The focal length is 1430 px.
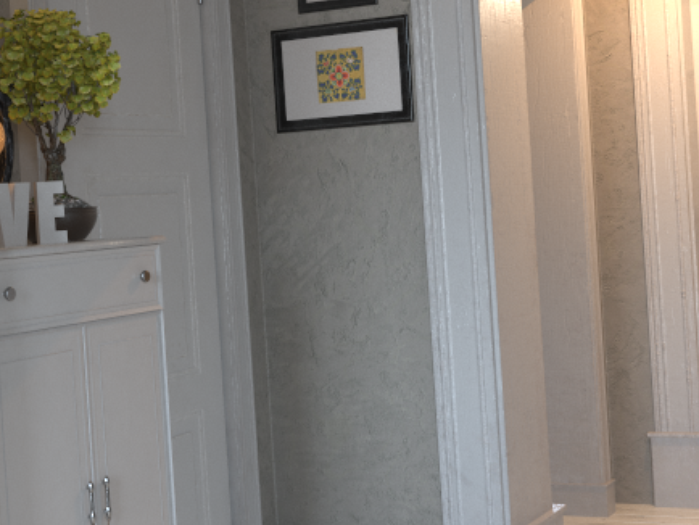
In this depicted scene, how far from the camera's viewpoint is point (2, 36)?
3244mm

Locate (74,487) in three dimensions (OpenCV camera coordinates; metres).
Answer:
(-0.60, 0.49, 3.15)

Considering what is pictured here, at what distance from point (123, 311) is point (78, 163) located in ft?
2.16

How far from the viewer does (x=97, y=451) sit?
3.23m

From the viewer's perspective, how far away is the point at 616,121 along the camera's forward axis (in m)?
5.92

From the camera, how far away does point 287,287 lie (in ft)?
15.2

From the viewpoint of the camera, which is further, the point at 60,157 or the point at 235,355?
the point at 235,355

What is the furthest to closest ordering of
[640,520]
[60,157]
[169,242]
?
[640,520] > [169,242] > [60,157]

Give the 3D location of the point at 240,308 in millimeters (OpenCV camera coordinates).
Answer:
(-336, 141, 4442)

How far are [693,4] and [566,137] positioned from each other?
2.67 ft

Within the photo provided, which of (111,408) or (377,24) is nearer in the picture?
(111,408)

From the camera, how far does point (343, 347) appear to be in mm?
4539

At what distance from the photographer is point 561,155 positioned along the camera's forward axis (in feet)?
19.0

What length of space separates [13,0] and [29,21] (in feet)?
1.10

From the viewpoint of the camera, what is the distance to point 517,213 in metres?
4.47

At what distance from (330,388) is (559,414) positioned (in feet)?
5.25

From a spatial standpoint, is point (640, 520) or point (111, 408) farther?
point (640, 520)

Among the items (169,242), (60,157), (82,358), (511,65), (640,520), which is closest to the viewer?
(82,358)

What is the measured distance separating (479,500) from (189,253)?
3.76 ft

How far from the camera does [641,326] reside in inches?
233

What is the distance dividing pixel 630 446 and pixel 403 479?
5.99 feet

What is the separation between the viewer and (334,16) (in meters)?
4.48

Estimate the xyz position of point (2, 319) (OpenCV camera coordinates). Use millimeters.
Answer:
(-711, 116, 2955)
